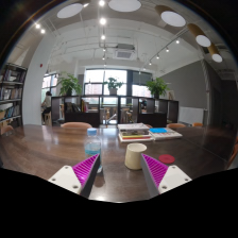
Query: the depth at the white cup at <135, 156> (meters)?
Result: 0.327 m or so.
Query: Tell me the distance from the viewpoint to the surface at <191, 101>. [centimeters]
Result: Somewhere near 314.3 cm.
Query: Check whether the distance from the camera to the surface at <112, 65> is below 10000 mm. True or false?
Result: True
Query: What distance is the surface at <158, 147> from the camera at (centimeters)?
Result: Approximately 54.1 cm.
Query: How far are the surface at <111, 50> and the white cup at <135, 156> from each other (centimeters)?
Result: Somewhere around 561.2 cm.
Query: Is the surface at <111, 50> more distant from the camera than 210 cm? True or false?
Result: True
